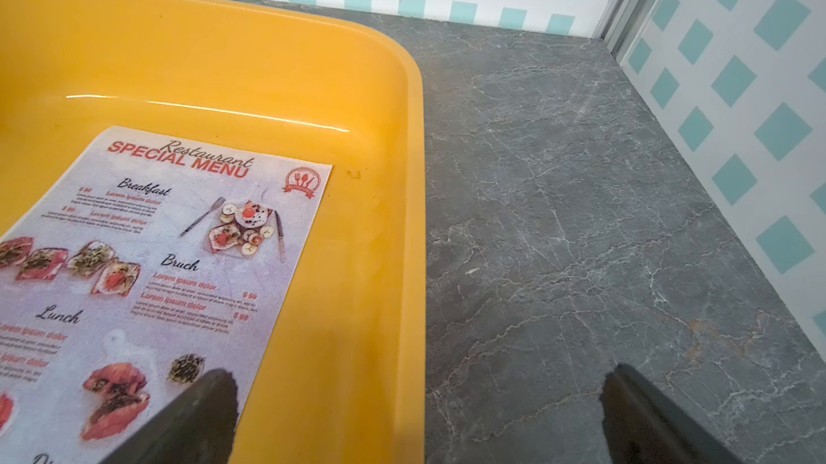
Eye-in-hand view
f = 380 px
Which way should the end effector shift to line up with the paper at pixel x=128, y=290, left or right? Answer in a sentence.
The paper at pixel x=128, y=290 lies to the gripper's left.
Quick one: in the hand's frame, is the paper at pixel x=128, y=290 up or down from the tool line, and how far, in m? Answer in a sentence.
In the end effector's frame, the vertical correction needed to align with the paper at pixel x=128, y=290 is 0.033 meters down.
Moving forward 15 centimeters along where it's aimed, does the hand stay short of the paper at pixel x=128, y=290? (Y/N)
N.
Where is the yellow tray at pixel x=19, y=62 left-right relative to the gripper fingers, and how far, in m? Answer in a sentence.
Lining my fingers up with the yellow tray at pixel x=19, y=62 takes a sideways move of 0.236 meters left.
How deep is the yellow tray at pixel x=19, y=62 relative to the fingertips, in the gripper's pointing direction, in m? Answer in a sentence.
The axial distance from the jaws to the yellow tray at pixel x=19, y=62 is 0.165 meters.
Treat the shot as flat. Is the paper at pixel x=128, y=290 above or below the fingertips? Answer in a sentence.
The paper at pixel x=128, y=290 appears above the fingertips in the shot.
